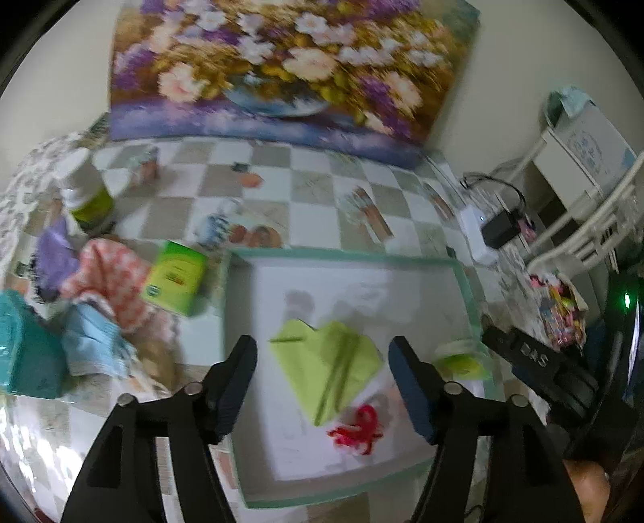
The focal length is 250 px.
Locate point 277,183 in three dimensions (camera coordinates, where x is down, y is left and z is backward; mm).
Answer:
(-127, 59, -318)

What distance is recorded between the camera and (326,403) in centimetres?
19.4

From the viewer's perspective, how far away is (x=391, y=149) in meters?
0.402

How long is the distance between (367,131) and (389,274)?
0.262 m

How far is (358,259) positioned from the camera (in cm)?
26.9

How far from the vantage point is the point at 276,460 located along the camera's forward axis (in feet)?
0.562

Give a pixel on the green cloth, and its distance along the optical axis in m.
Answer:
[328, 370], 0.195 m

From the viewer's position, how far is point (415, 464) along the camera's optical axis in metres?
0.193

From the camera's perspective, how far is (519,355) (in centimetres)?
11.3

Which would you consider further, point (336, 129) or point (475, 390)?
point (336, 129)

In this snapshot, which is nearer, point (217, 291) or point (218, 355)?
point (218, 355)

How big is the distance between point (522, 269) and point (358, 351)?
475mm

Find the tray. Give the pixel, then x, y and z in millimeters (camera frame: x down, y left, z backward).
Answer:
(463, 281), at (7, -196, -299)

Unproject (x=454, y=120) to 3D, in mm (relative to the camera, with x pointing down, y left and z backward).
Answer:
(-358, -307, -421)

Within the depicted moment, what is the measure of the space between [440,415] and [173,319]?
0.230 m

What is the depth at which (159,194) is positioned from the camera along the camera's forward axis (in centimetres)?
26.4

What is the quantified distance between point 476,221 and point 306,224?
1.049 feet

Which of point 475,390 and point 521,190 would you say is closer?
point 475,390

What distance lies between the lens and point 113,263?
0.582 ft
